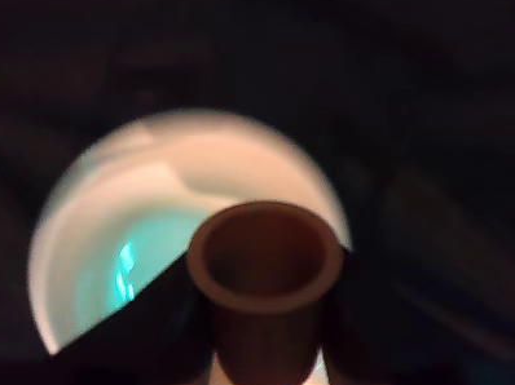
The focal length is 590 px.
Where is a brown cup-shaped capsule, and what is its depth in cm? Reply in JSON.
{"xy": [263, 257], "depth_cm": 11.3}
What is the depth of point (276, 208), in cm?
10.7
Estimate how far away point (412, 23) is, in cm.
28.3
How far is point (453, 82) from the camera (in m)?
0.27
